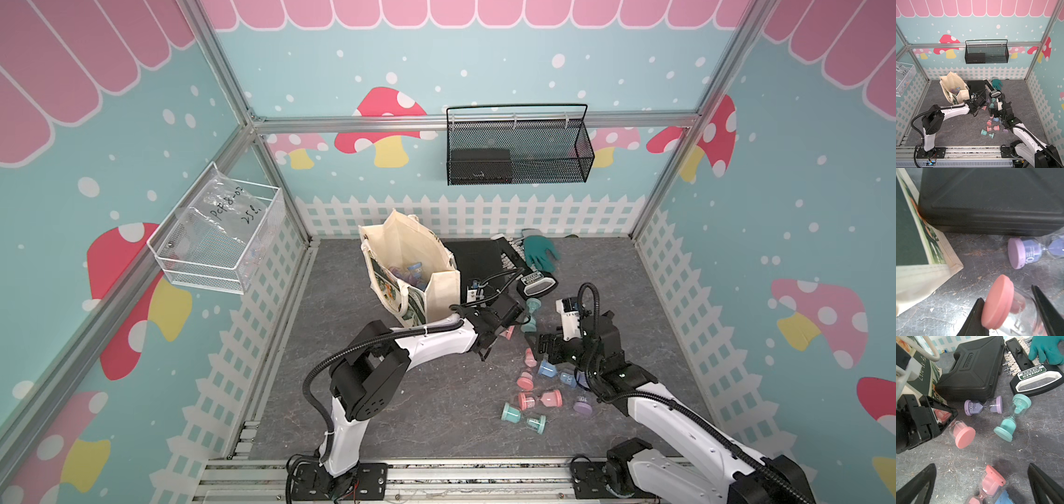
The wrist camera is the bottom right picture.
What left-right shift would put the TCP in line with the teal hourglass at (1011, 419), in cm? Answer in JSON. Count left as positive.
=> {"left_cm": -6.4}
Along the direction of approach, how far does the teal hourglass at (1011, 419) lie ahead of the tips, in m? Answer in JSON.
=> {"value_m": 0.126}
